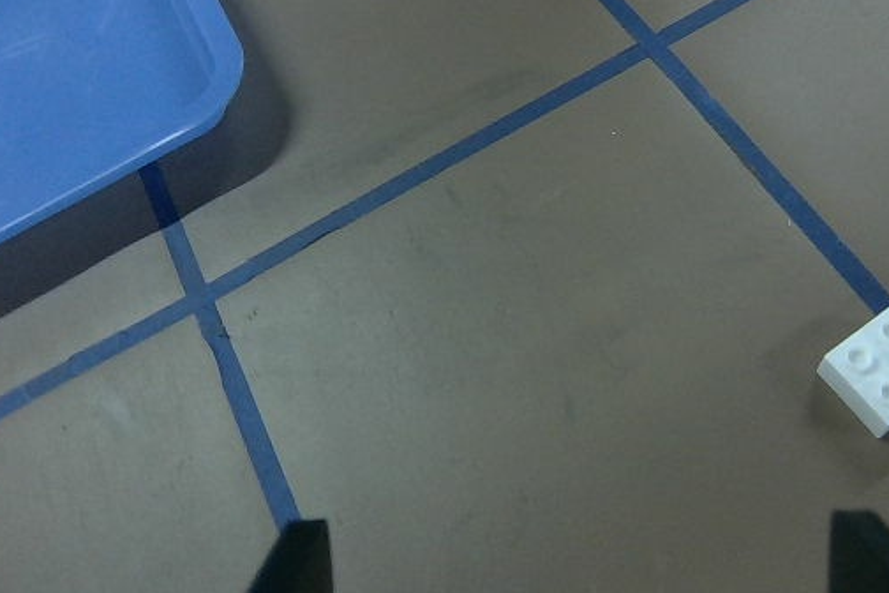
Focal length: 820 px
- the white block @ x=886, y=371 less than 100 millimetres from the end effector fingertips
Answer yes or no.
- no
